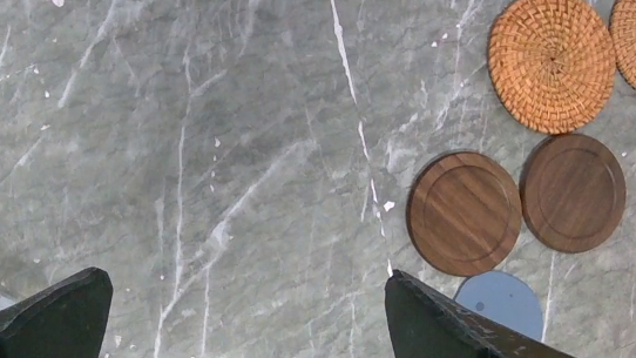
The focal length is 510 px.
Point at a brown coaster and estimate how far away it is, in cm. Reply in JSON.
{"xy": [465, 217], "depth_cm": 36.5}
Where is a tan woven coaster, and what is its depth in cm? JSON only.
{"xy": [550, 53], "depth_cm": 37.7}
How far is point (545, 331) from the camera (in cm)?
38.5
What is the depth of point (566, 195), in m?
0.38
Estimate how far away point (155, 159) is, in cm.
33.1
